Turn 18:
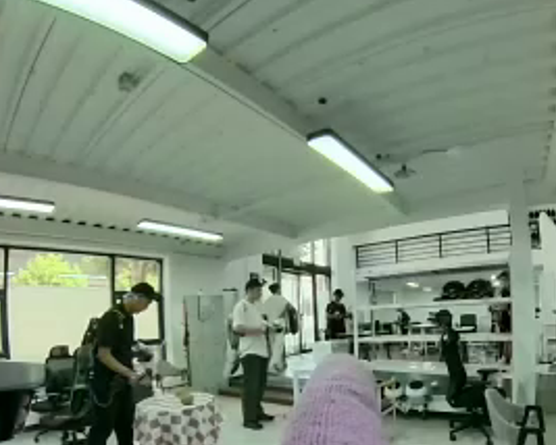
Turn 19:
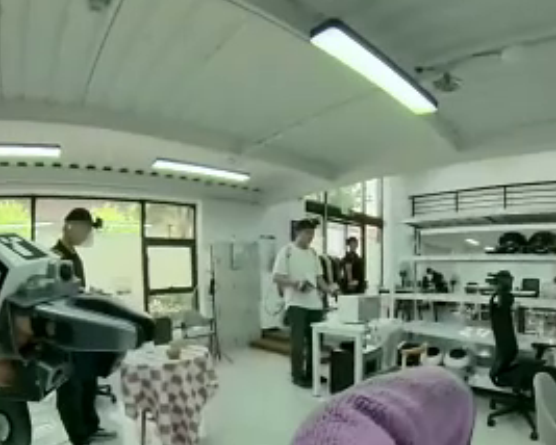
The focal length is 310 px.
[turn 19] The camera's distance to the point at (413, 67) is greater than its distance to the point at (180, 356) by 51cm.
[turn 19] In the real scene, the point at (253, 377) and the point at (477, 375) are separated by 276cm, point to point.
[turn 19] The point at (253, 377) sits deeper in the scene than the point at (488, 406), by 148cm.
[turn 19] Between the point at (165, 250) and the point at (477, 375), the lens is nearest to the point at (477, 375).
